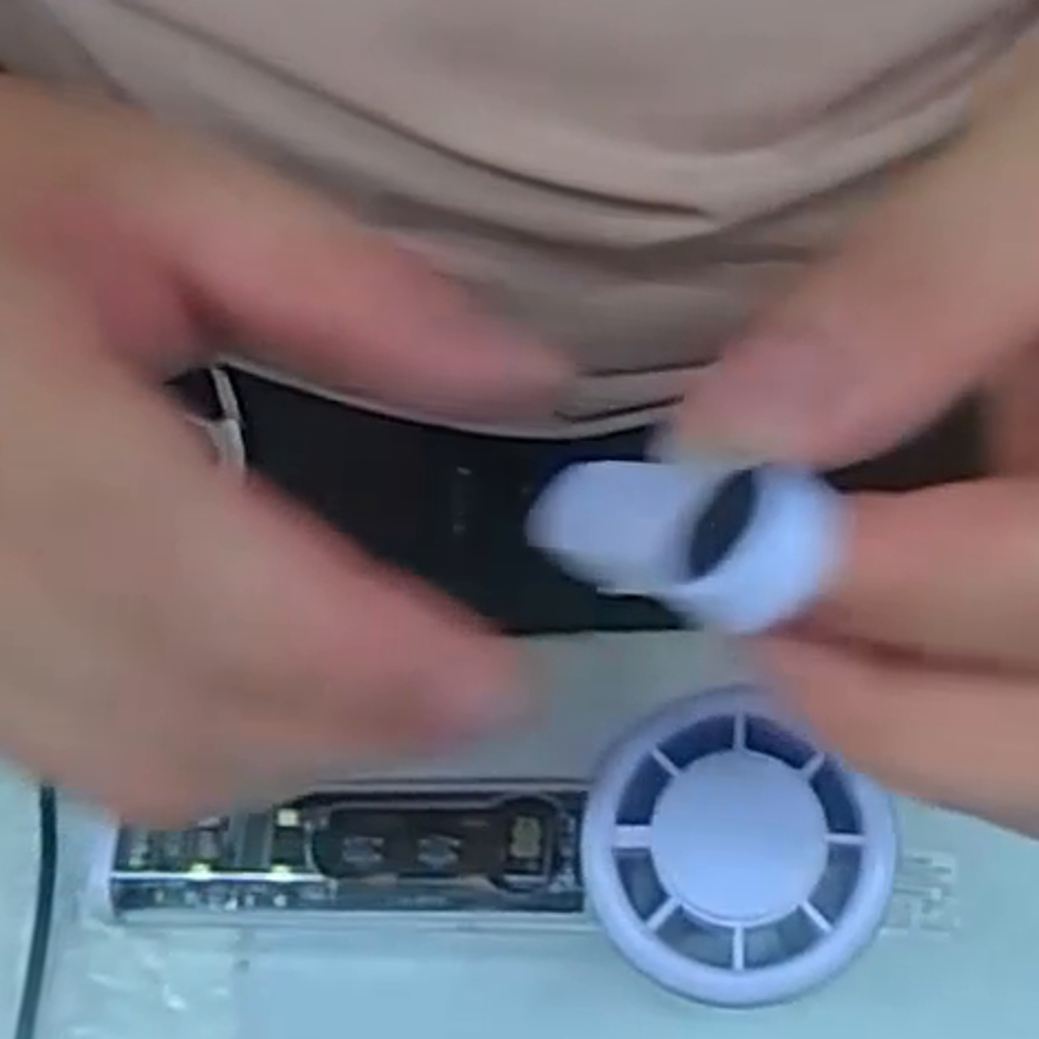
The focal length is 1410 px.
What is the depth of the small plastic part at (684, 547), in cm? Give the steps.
Opposite edges: (527, 533), (840, 555)
Actual size ≈ 3.8 cm
Size in the image = √((840 - 527)² + (555 - 533)²) = 314 px
Distance from the camera = focal length · actual size / size in the image = 1410 · 3.8 / 314 = 17.1 cm
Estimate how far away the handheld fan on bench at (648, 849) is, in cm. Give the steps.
Opposite edges: (120, 834), (864, 947)
Actual size ≈ 14.3 cm
Size in the image = √((864 - 120)² + (947 - 834)²) = 753 px
Distance from the camera = focal length · actual size / size in the image = 1410 · 14.3 / 753 = 26.8 cm
